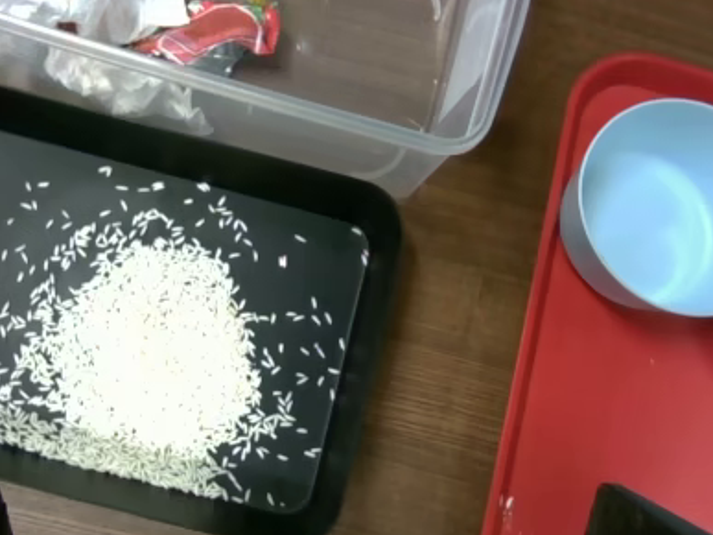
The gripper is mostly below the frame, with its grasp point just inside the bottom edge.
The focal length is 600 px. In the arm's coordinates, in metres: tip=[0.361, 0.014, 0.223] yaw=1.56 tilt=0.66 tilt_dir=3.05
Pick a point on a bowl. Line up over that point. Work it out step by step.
Bowl: pixel (677, 207)
Going straight down, the gripper lands at: (273, 449)
Offset right in the image ≈ 0.242 m
Offset up in the image ≈ 0.144 m
Image right, in the arm's axes = (cos(yaw), sin(yaw)) = (cos(1.56), sin(1.56)) = (0.011, 1.000)
Image up, in the arm's axes = (-sin(yaw), cos(yaw)) = (-1.000, 0.011)
Move = offset right * image right + offset up * image up = 0.242 * (0.011, 1.000) + 0.144 * (-1.000, 0.011) = (-0.141, 0.244) m
New position = tip + move = (0.361, 0.014) + (-0.141, 0.244) = (0.220, 0.258) m
Distance to move = sqrt((-0.141)^2 + 0.244^2) = 0.282 m
Lined up before moving (within 0.02 m)? 0.282 >= 0.02, so no
